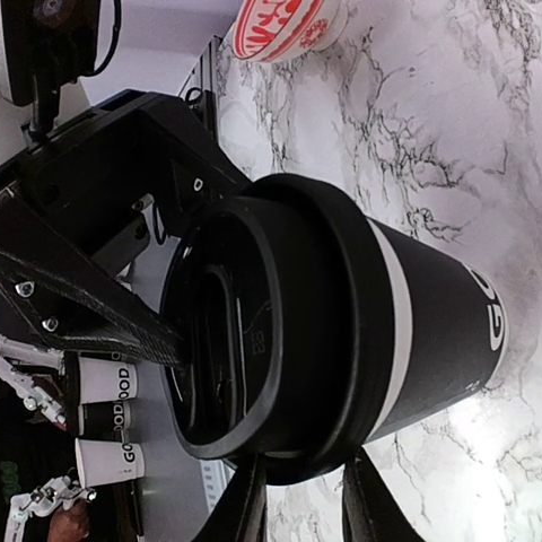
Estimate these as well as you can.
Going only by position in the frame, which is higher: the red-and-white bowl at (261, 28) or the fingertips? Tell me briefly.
In the frame, the red-and-white bowl at (261, 28) appears higher than the fingertips.
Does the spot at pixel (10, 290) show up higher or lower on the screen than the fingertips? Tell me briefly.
In the camera image, the spot at pixel (10, 290) appears higher than the fingertips.
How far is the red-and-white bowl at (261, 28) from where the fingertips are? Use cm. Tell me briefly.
Right now, the red-and-white bowl at (261, 28) is 33.3 cm from the gripper tips.
